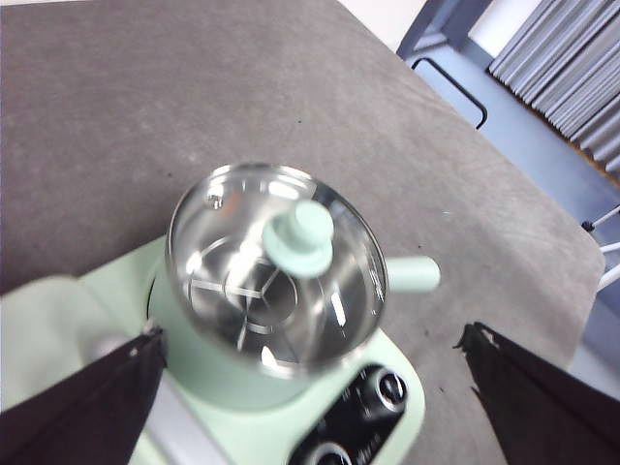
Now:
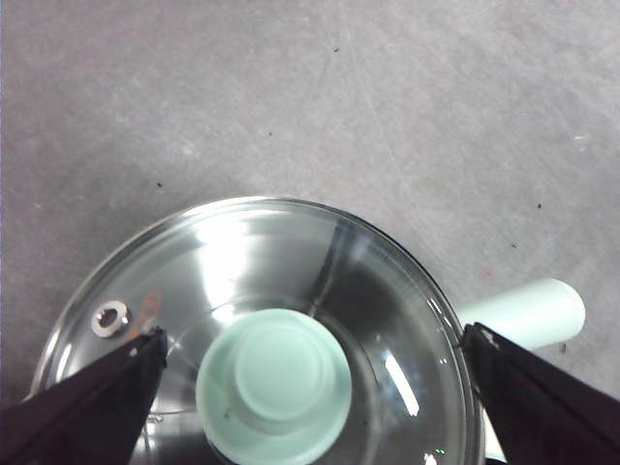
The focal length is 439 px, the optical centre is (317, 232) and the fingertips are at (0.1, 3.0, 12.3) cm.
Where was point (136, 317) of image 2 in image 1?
[225, 205]
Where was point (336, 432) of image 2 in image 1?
[327, 262]
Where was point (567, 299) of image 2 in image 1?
[431, 267]
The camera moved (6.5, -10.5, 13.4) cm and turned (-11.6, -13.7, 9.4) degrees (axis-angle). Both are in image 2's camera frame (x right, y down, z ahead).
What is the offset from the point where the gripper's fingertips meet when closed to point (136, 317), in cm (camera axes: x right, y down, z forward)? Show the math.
Match in image 1: (225, 205)
Lens distortion: small
With the camera's turn undone = (225, 205) rotated by (11.6, 13.7, -9.4) degrees = (319, 122)
Parallax in y = 122 - 317 = -195 px
Pixels from centre = 122 - 232 = -110 px
Depth = (focal length * move down - pixels from centre * move ahead) / parallax = (439 * (-10.5) - (-110) * 13.4) / (-195) = (-4609.5 - (-1474)) / (-195) = -3135.5 / (-195) = 16.1 cm
Right of the camera = (x - centre x) * depth / focal length = (136 - 317) * 16.1 / 439 = -6.6 cm
Down from the camera = (y - centre y) * depth / focal length = (317 - 232) * 16.1 / 439 = 3.1 cm
Offset = (right, down, depth) - fingertips = (-6.6, 3.1, 16.1) - (0.1, 3.0, 12.3) = (-6.7, 0.1, 3.8) cm
If I closed now, would that point be between the fingertips? no
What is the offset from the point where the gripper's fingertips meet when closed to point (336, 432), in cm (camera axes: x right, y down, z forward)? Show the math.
Match in image 1: (327, 262)
Lens distortion: small
With the camera's turn undone = (327, 262) rotated by (11.6, 13.7, -9.4) degrees = (433, 161)
Parallax in y = 161 - 432 = -271 px
Pixels from centre = 161 - 232 = -71 px
Depth = (focal length * move down - pixels from centre * move ahead) / parallax = (439 * (-10.5) - (-71) * 13.4) / (-271) = (-4609.5 - (-951.4)) / (-271) = -3658.1 / (-271) = 13.5 cm
Right of the camera = (x - centre x) * depth / focal length = (336 - 317) * 13.5 / 439 = 0.6 cm
Down from the camera = (y - centre y) * depth / focal length = (432 - 232) * 13.5 / 439 = 6.2 cm
Offset = (right, down, depth) - fingertips = (0.6, 6.2, 13.5) - (0.1, 3.0, 12.3) = (0.5, 3.2, 1.2) cm
If I closed now, would that point be between the fingertips? no
